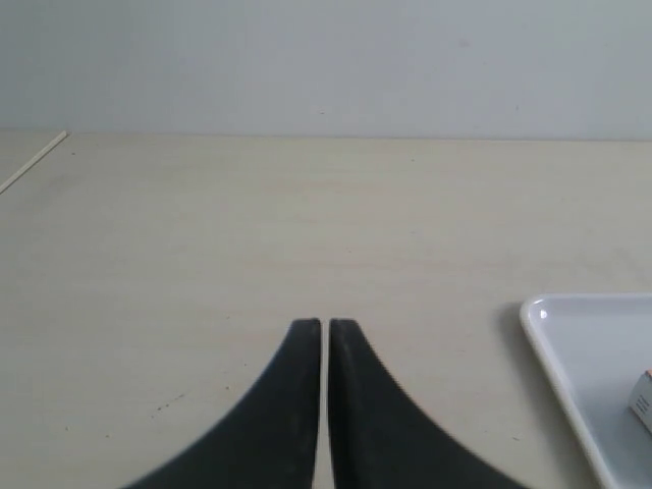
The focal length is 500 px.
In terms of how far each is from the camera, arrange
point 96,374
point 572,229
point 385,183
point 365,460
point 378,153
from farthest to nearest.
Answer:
point 378,153
point 385,183
point 572,229
point 96,374
point 365,460

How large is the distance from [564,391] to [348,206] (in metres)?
0.265

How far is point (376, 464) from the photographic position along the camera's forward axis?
0.063 meters

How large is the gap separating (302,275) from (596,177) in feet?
1.190

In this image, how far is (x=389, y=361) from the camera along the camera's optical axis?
34.2 cm

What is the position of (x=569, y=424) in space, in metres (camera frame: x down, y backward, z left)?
(0.120, -0.301, -0.146)

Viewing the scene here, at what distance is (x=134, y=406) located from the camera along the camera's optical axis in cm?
31.4

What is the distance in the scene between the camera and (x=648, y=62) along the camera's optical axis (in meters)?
0.593

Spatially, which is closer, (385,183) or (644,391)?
(644,391)

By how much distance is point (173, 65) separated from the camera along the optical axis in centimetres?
61.4

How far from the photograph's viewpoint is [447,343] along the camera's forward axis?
355 mm

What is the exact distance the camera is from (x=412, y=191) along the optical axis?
0.540 m

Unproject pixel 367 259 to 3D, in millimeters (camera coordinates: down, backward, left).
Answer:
(33, -439, -38)

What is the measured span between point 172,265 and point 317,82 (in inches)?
12.05

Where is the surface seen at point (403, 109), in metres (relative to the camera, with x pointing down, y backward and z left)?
(-0.142, -0.636, -0.101)

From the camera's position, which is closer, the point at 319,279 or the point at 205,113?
the point at 319,279

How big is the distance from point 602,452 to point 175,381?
0.850 feet

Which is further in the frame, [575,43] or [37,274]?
[575,43]

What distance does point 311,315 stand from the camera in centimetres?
38.1

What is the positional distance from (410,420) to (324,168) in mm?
520

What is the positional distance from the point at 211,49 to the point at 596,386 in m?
0.518

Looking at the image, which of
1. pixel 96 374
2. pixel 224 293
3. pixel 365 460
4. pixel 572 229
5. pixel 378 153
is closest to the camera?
pixel 365 460

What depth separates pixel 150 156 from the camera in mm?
616
